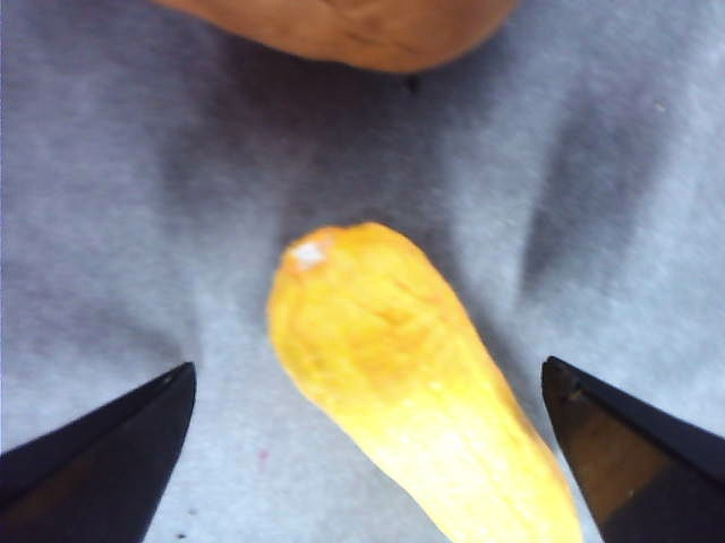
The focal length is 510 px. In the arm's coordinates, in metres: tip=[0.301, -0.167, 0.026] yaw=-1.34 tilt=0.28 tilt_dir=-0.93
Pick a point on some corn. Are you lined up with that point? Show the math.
Corn: at (408, 384)
Where the gripper would land: (370, 376)
Error right in the image ≈ 0.001 m
Error up in the image ≈ 0.011 m
Image right, in the arm's axes = (cos(yaw), sin(yaw)) = (cos(-1.34), sin(-1.34)) = (0.229, -0.973)
Image up, in the arm's axes = (-sin(yaw), cos(yaw)) = (0.973, 0.229)
Move = error right × image right + error up × image up = 0.001 × (0.229, -0.973) + 0.011 × (0.973, 0.229) = (0.011, 0.002) m
Target = tip + move = (0.301, -0.167) + (0.011, 0.002) = (0.312, -0.165) m
Distance to move = √(0.011² + 0.002²) = 0.011 m
Lined up (within 0.02 m)? 0.011 < 0.02, so yes
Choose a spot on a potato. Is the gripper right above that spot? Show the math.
Potato: at (351, 28)
Where the gripper would land: (370, 376)
Error right in the image ≈ -0.010 m
Error up in the image ≈ 0.076 m
Image right, in the arm's axes = (cos(yaw), sin(yaw)) = (cos(-1.34), sin(-1.34)) = (0.229, -0.973)
Image up, in the arm's axes = (-sin(yaw), cos(yaw)) = (0.973, 0.229)
Move = error right × image right + error up × image up = -0.010 × (0.229, -0.973) + 0.076 × (0.973, 0.229) = (0.072, 0.027) m
Target = tip + move = (0.301, -0.167) + (0.072, 0.027) = (0.373, -0.140) m
Distance to move = √(0.072² + 0.027²) = 0.077 m
Lined up (within 0.02 m)? 0.077 ≥ 0.02, so no
